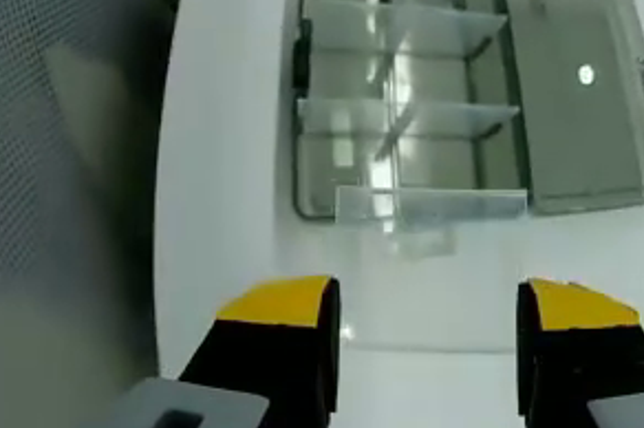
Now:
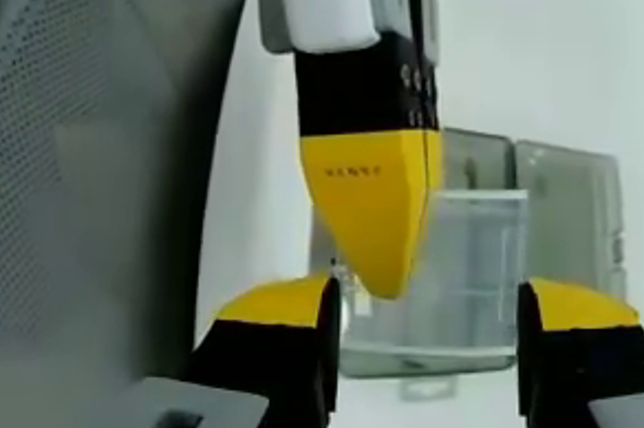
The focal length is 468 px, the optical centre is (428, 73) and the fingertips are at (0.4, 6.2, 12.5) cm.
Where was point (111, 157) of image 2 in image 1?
[65, 47]
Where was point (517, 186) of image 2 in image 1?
[509, 7]
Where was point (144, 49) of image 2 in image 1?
out of view
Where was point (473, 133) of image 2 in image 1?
out of view
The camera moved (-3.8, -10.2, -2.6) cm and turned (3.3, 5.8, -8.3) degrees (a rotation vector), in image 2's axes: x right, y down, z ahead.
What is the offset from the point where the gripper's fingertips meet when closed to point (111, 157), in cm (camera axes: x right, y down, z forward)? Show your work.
Match in image 1: (65, 47)
Lens distortion: too large to triangulate
Estimated depth ≈ 21.3 cm
Right of the camera ≈ -17.6 cm
Down from the camera ≈ 4.6 cm
Offset = (right, down, depth) - fingertips = (-17.6, 4.6, 21.3) - (0.4, 6.2, 12.5) = (-18.0, -1.6, 8.8) cm
Is that point where the fingertips would close? no
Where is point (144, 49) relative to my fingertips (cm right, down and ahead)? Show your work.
Match in image 1: out of view, so can't triangulate
Estimated depth ≈ 23.9 cm
Right of the camera ≈ -16.8 cm
Down from the camera ≈ -1.4 cm
Offset = (right, down, depth) - fingertips = (-16.8, -1.4, 23.9) - (0.4, 6.2, 12.5) = (-17.2, -7.6, 11.4) cm
Is that point where the fingertips would close? no
